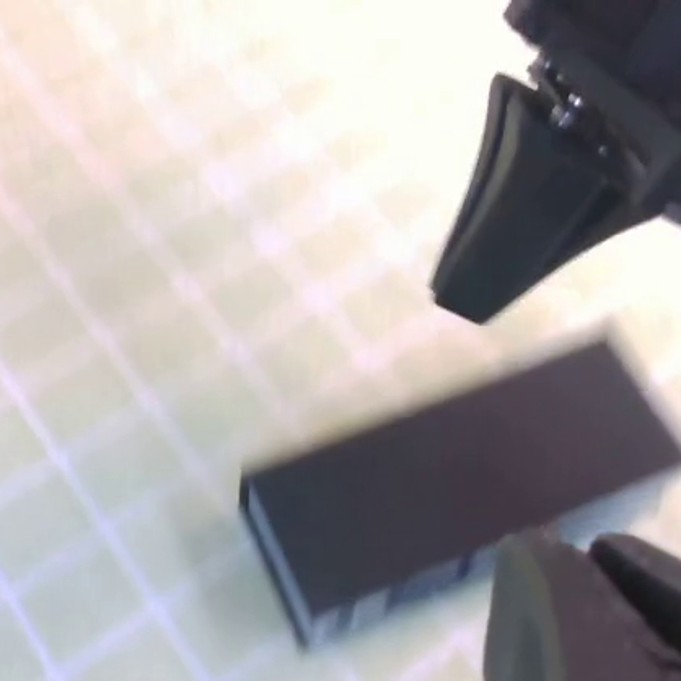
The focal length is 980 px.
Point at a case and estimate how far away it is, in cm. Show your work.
Position in the image: (466, 479)
Edges: (266, 565), (658, 408)
Apparent size = sqrt((658 - 266)^2 + (565 - 408)^2) = 422 px
Actual size ≈ 16.2 cm
Distance from the camera = focal length * actual size / apparent size = 980 * 16.2 / 422 = 37.6 cm
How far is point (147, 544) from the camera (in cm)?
40.3
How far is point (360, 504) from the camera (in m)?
0.37
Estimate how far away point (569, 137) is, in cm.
27.1
